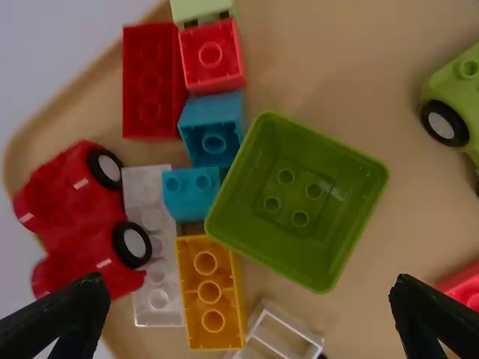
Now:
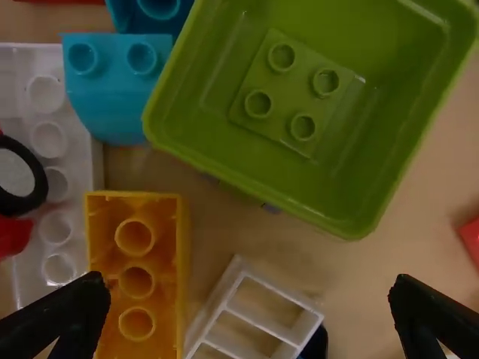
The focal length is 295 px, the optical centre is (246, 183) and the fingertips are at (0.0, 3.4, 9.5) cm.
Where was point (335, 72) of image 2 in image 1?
[319, 186]
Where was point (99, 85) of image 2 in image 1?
[180, 197]
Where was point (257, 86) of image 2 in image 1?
[270, 194]
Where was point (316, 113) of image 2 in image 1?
[308, 210]
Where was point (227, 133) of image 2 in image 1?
[252, 223]
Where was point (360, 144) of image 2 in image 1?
[338, 230]
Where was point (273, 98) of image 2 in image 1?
[280, 201]
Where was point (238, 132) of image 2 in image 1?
[259, 220]
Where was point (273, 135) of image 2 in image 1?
[281, 222]
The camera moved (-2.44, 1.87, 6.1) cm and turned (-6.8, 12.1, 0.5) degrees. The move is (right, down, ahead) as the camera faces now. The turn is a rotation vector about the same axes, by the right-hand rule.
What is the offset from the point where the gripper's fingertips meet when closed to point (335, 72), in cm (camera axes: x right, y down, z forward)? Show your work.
Match in image 1: (319, 186)
Lens distortion: small
With the camera's turn undone = (319, 186) rotated by (6.8, -12.1, -0.5) degrees = (255, 151)
Disparity in x = 255 - 335 = -80 px
Pixels from centre = 255 - 246 = 9 px
Depth = (focal length * move right - pixels from centre * move ahead) / disparity = (295 * (-2.44) - 9 * 6.1) / (-80) = (-719.8 - 54.9) / (-80) = -774.7 / (-80) = 9.7 cm
Right of the camera = (x - centre x) * depth / focal length = (335 - 246) * 9.7 / 295 = 2.9 cm
Down from the camera = (y - centre y) * depth / focal length = (72 - 183) * 9.7 / 295 = -3.6 cm
Offset = (right, down, depth) - fingertips = (2.9, -3.6, 9.7) - (0.0, 3.4, 9.5) = (2.9, -7.0, 0.2) cm
Between the fingers? no
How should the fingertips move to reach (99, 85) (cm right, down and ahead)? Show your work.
Match in image 1: (180, 197)
Lens distortion: small
With the camera's turn undone = (180, 197) rotated by (6.8, -12.1, -0.5) degrees = (110, 162)
Disparity in y = 162 - 85 = 77 px
Pixels from centre = 162 - 183 = -21 px
Depth = (focal length * move down - pixels from centre * move ahead) / disparity = (295 * 1.87 - (-21) * 6.1) / 77 = (551.65 - (-128.1)) / 77 = 679.75 / 77 = 8.8 cm
Right of the camera = (x - centre x) * depth / focal length = (99 - 246) * 8.8 / 295 = -4.4 cm
Down from the camera = (y - centre y) * depth / focal length = (85 - 183) * 8.8 / 295 = -2.9 cm
Offset = (right, down, depth) - fingertips = (-4.4, -2.9, 8.8) - (0.0, 3.4, 9.5) = (-4.4, -6.3, -0.7) cm
Between the fingers? no
